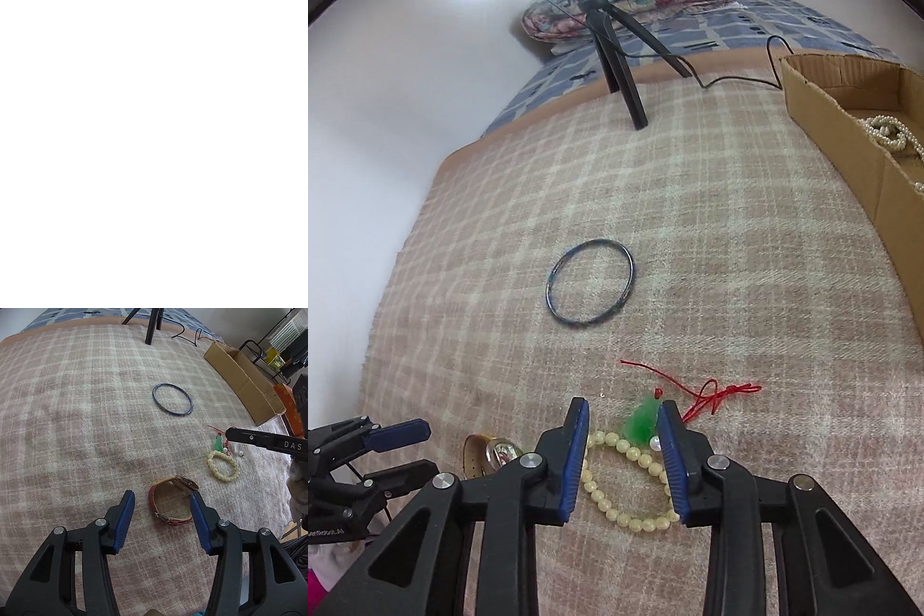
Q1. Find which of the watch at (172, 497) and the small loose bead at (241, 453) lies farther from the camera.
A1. the small loose bead

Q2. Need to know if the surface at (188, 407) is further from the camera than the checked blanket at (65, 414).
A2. yes

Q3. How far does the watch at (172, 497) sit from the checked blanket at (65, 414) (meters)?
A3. 0.172 m

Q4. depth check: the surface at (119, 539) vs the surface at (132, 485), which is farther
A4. the surface at (132, 485)

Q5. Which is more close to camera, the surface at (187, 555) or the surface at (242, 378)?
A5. the surface at (187, 555)

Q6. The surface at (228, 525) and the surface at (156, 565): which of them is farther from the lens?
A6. the surface at (156, 565)

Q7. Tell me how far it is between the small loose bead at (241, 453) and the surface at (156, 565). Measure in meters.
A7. 0.226 m

